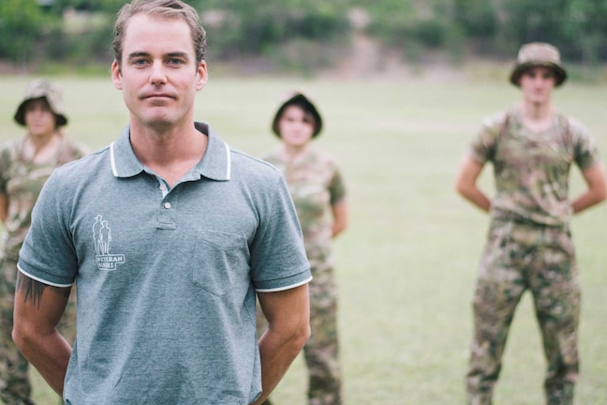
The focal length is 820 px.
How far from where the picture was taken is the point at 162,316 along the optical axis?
92.0 inches

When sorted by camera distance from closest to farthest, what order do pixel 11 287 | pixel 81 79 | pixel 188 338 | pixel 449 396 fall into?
pixel 188 338
pixel 11 287
pixel 449 396
pixel 81 79

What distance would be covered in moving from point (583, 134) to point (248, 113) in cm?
2399

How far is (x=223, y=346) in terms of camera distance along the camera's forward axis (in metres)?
2.39

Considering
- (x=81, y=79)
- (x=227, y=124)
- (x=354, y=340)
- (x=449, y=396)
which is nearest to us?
(x=449, y=396)

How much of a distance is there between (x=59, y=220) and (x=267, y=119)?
24810 mm

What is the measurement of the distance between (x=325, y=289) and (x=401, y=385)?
164 centimetres

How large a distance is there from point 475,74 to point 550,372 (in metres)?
54.7

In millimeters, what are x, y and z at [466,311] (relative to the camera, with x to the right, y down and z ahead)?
(1702, 1137, 8526)

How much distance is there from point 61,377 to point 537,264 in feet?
10.4

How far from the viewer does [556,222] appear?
4965mm

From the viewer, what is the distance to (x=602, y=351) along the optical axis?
726 cm

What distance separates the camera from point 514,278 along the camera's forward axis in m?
5.04

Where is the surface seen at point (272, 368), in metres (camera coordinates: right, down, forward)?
(-0.10, 0.55, 2.70)

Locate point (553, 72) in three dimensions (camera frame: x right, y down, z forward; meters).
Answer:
(1.55, -0.80, 5.10)

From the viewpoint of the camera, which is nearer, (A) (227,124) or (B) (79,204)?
(B) (79,204)

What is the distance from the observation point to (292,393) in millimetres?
6360

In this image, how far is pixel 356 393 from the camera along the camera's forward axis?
630 cm

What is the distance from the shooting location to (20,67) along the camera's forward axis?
59121mm

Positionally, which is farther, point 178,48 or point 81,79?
point 81,79

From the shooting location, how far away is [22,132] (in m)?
21.8

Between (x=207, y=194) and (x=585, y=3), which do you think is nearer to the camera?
(x=207, y=194)

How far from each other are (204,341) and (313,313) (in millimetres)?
2810
